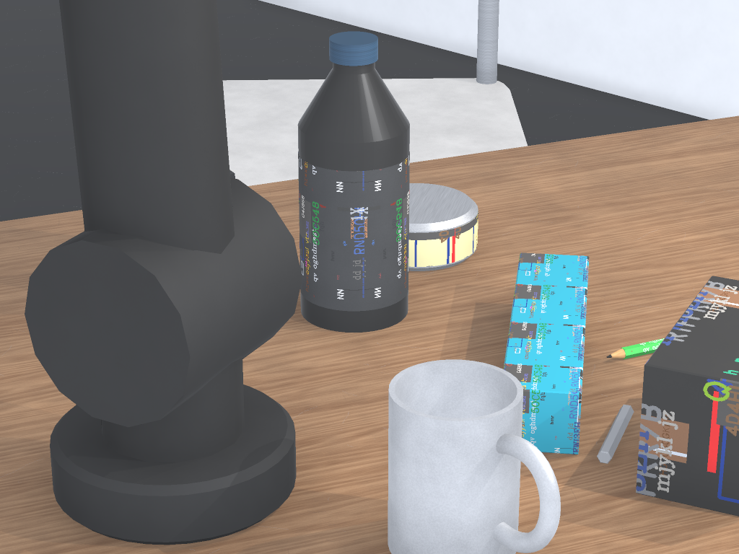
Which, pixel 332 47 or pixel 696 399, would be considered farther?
pixel 332 47

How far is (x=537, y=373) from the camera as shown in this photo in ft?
3.422

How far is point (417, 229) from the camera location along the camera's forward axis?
1.255 metres

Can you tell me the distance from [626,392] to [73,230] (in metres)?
0.444

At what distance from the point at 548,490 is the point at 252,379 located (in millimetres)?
288

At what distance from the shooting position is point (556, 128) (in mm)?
3757

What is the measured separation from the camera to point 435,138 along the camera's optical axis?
2329 millimetres

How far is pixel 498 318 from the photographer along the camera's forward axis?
120.1cm

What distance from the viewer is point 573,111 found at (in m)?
3.856

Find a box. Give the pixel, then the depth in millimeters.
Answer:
(549, 347), 1074 millimeters

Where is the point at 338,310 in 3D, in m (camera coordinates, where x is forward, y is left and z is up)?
(1.177, 0.020, -0.021)

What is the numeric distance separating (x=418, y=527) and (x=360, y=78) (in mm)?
330

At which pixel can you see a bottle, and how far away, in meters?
(353, 195), 1.144 meters

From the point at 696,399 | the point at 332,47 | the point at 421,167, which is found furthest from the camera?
the point at 421,167

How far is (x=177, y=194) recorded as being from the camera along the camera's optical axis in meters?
0.904

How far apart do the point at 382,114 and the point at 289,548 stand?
0.308 metres

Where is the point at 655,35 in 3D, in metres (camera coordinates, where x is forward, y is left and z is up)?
(3.839, -0.590, 0.498)

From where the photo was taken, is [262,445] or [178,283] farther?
[262,445]

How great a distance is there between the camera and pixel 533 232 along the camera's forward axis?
1.334 metres
